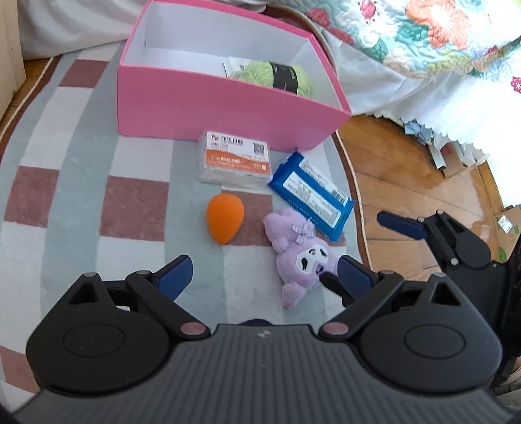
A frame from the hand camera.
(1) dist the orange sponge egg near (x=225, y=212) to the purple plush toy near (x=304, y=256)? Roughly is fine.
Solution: 10 cm.
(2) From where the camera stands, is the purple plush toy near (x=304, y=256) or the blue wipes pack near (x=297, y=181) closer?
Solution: The purple plush toy.
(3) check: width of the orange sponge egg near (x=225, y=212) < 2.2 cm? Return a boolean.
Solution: False
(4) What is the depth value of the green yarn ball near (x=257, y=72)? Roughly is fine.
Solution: 31 cm.
